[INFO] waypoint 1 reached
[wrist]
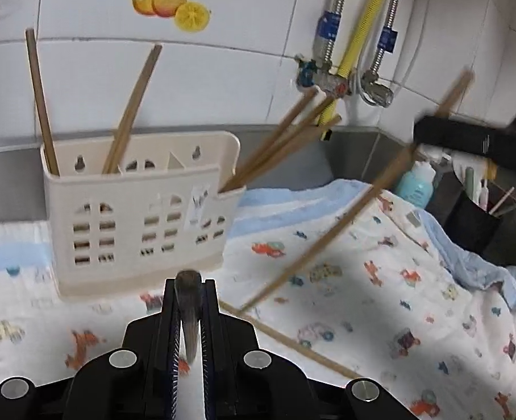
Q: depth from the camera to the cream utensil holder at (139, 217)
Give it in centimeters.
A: 28.5 cm
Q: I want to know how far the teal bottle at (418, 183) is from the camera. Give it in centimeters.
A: 59.7 cm
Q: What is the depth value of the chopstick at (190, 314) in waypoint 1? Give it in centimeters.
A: 10.9 cm
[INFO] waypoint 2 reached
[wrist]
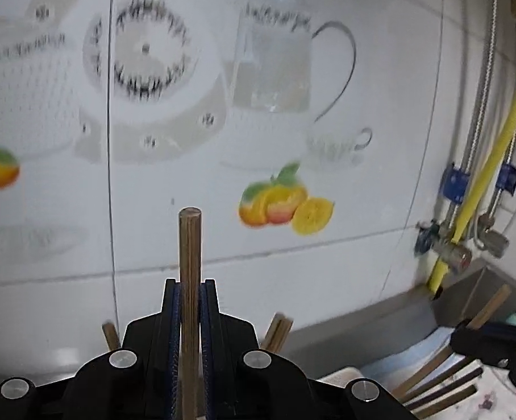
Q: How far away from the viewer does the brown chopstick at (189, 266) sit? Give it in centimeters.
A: 11.0 cm
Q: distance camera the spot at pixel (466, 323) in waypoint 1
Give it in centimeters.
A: 43.7 cm
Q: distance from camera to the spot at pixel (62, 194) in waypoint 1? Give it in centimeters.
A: 23.1 cm
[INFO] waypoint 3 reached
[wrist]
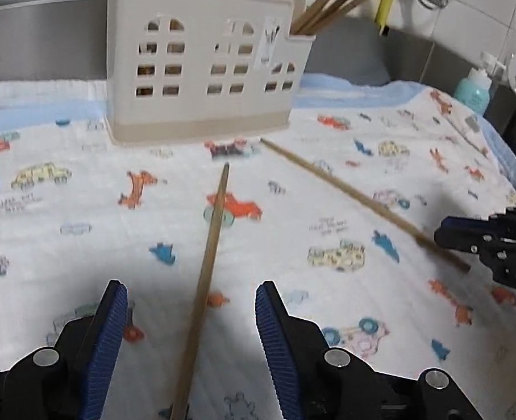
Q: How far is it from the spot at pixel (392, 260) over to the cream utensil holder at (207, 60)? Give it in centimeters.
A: 22.0 cm
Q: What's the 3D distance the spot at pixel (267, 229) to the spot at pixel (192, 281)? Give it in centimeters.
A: 7.4 cm
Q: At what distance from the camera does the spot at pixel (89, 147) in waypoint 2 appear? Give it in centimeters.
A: 20.2 cm
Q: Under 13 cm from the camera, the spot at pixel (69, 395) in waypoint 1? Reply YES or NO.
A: YES
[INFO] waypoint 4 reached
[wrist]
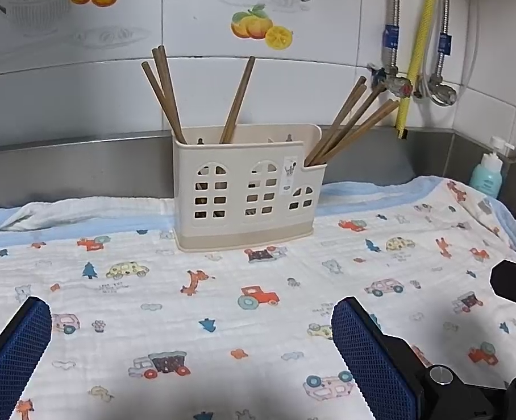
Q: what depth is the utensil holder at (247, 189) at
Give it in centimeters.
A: 41.3 cm
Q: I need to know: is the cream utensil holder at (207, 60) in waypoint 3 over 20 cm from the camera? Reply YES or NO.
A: YES
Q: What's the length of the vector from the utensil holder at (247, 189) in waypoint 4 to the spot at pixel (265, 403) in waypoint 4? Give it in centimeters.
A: 24.0 cm
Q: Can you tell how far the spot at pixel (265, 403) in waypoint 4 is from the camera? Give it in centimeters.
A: 26.5 cm
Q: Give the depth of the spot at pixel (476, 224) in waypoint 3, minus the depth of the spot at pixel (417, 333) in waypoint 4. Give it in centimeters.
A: -9.5 cm
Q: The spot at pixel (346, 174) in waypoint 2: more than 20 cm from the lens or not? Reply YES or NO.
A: YES
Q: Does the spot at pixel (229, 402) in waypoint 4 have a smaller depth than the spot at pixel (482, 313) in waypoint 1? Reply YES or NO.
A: YES
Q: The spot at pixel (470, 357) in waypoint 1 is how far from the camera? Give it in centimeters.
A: 38.2 cm
